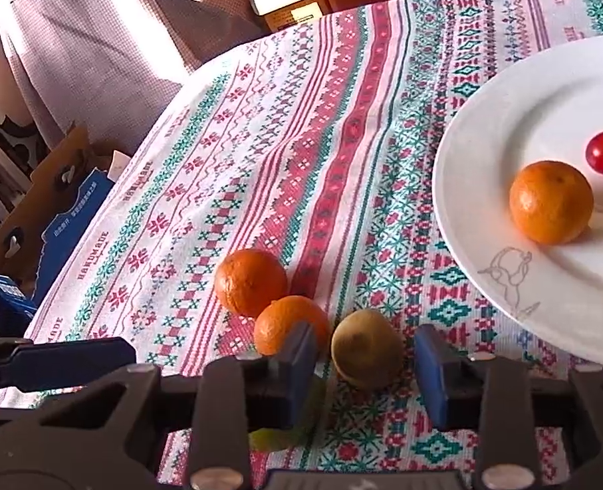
<question>Which is at less depth: the spot at pixel [250, 64] or the tablecloth at [302, 118]? Answer in a sentence.</question>
<answer>Measured from the camera, the closer of the spot at pixel [250, 64] and the tablecloth at [302, 118] is the tablecloth at [302, 118].</answer>
<question>what is the distance from camera to the spot at pixel [561, 124] minus the distance to the kiwi at [367, 348]
Answer in centimeters. Answer in a sentence.</question>
<answer>The camera's distance to the spot at pixel [561, 124] is greater than its distance to the kiwi at [367, 348] by 4.4 centimeters.</answer>
<question>Is the white plate at [502, 118] nearer than 10 centimeters to the camera or not? (Y/N)</question>
<answer>N</answer>
<question>I need the depth offset of the spot at pixel [237, 44] relative to the spot at pixel [178, 181], please. Answer in centimeters. Answer in a sentence.</question>
<answer>From the camera, the spot at pixel [237, 44] is more distant than the spot at pixel [178, 181] by 26.2 centimeters.</answer>
<question>Say the depth of the spot at pixel [561, 217]. Answer in centimeters. Answer in a sentence.</question>
<answer>By my estimate, the spot at pixel [561, 217] is 15.9 centimeters from the camera.</answer>
<question>Next, the distance between the kiwi at [367, 348] and the white plate at [502, 118]. Answer in centimeters. Answer in a sentence.</question>
<answer>The real-world distance between the kiwi at [367, 348] and the white plate at [502, 118] is approximately 13.7 centimeters.</answer>
